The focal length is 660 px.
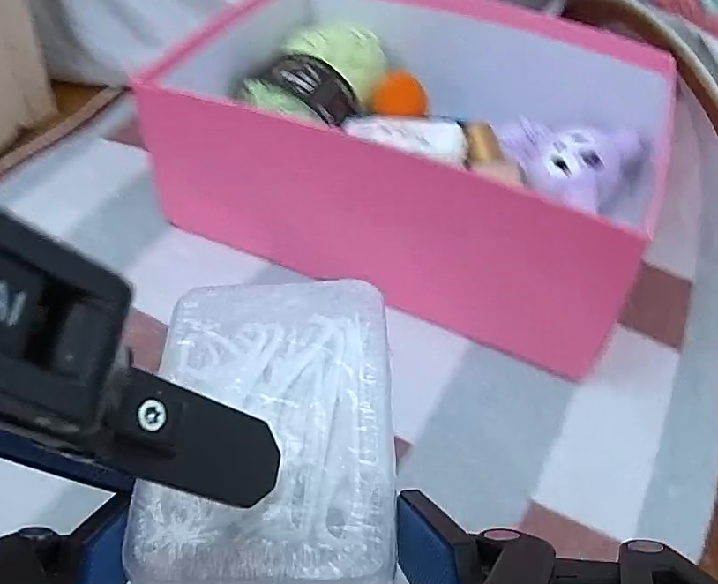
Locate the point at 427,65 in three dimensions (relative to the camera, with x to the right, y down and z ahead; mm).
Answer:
(55, -171, 474)

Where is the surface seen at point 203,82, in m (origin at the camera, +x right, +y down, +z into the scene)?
(-0.098, -0.139, 0.406)

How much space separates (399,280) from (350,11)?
0.784ft

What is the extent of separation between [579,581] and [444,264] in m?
0.255

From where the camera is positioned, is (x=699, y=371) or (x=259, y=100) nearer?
(x=699, y=371)

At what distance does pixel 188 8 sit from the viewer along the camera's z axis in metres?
0.520

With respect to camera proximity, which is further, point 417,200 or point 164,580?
point 417,200

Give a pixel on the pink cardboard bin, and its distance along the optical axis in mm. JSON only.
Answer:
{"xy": [361, 206], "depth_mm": 330}

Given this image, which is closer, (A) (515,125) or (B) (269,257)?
(B) (269,257)

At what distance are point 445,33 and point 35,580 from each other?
455mm

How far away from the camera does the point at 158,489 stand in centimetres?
11.8

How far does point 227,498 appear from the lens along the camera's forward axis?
10.7cm

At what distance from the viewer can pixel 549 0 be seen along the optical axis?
1.530 ft

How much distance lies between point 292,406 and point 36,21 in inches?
22.50

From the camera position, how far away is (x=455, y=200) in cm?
29.8

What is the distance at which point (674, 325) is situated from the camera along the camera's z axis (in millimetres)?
378

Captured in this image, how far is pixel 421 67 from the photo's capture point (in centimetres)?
47.7

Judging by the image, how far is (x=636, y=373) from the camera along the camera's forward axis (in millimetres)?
350
